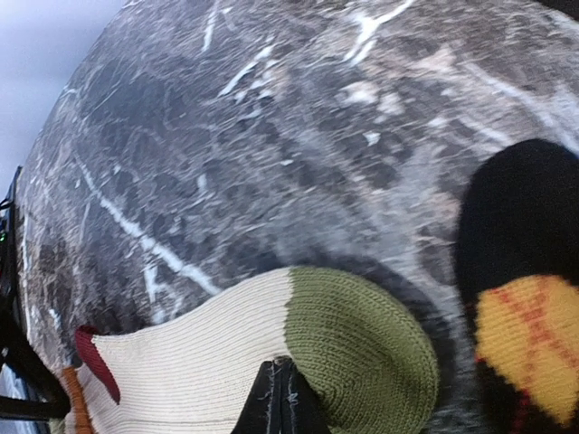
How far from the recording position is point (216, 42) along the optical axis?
180 mm

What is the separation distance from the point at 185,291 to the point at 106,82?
26.8 centimetres

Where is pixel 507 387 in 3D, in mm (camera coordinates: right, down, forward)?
(59, 45, 58)

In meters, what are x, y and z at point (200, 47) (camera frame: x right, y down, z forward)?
(-0.056, -0.119, 0.189)

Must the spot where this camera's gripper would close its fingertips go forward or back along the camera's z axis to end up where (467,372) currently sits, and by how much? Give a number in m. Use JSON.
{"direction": "back", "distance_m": 0.022}

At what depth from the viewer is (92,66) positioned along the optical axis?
33.4cm

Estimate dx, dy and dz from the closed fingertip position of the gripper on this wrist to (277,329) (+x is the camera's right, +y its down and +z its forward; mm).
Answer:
(-2, -13, 9)

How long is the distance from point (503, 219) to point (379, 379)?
0.191 ft

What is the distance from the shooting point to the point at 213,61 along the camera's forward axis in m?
0.174

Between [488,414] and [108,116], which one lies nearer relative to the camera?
[488,414]

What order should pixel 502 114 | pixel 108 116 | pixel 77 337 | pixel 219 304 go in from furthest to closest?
pixel 108 116
pixel 77 337
pixel 219 304
pixel 502 114

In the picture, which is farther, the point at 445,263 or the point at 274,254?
the point at 274,254

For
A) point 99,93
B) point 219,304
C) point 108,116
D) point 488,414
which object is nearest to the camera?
point 488,414

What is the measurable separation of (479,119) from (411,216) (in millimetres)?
43

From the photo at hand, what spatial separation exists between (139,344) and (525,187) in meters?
0.170

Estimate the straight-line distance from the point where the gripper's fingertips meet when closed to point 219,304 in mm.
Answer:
39

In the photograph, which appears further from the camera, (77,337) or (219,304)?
(77,337)

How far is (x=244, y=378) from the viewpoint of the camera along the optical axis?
0.105m

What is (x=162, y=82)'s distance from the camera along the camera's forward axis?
0.200m

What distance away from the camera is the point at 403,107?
0.342 ft

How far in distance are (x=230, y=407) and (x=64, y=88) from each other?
53.2cm

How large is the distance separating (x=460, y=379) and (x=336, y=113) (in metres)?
0.105

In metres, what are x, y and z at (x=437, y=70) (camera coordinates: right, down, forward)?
(0.061, -0.057, 0.101)

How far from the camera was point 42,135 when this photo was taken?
0.382 meters

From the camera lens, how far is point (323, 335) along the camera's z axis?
0.093 meters

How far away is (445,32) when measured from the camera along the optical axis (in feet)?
0.337

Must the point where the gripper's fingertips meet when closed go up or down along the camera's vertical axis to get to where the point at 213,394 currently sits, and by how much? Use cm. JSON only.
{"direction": "down", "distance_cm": 2.0}
